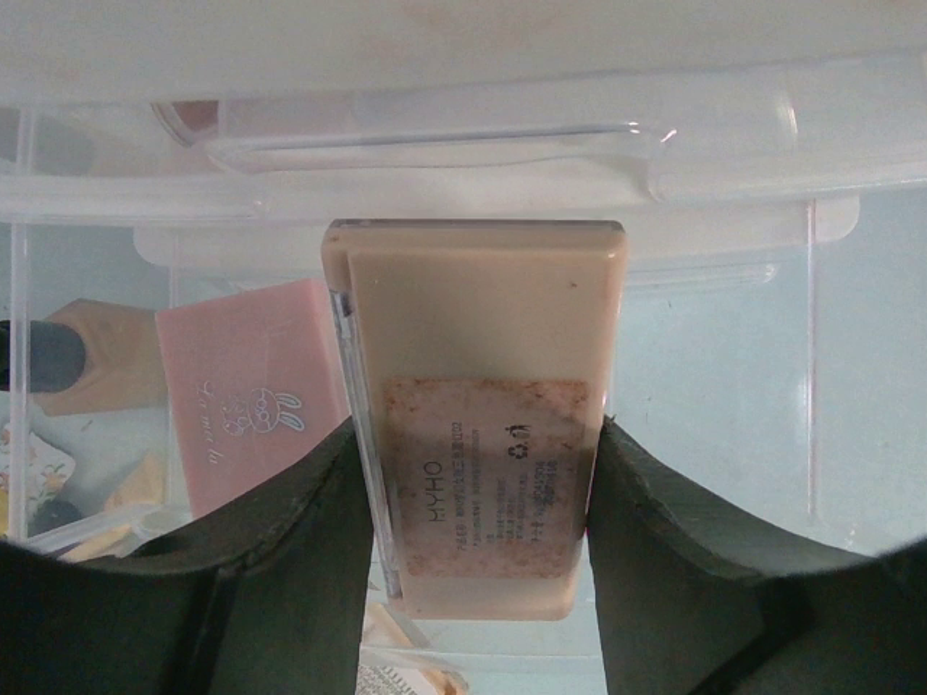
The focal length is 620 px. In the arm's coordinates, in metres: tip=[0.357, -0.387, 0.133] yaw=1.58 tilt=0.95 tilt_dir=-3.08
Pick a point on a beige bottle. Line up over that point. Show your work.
Beige bottle: at (474, 303)
Where the gripper would land: (481, 424)
Error right in the image ≈ 0.004 m
Error up in the image ≈ 0.021 m
Image right, in the arm's axes = (cos(yaw), sin(yaw)) = (cos(1.58), sin(1.58)) = (-0.009, 1.000)
Image up, in the arm's axes = (-sin(yaw), cos(yaw)) = (-1.000, -0.009)
Move = error right × image right + error up × image up = 0.004 × (-0.009, 1.000) + 0.021 × (-1.000, -0.009) = (-0.021, 0.004) m
Target = tip + move = (0.357, -0.387) + (-0.021, 0.004) = (0.336, -0.383) m
Length of the move = √((-0.021)² + 0.004²) = 0.021 m
Lined up to begin with (within 0.02 m)? 0.021 ≥ 0.02, so no
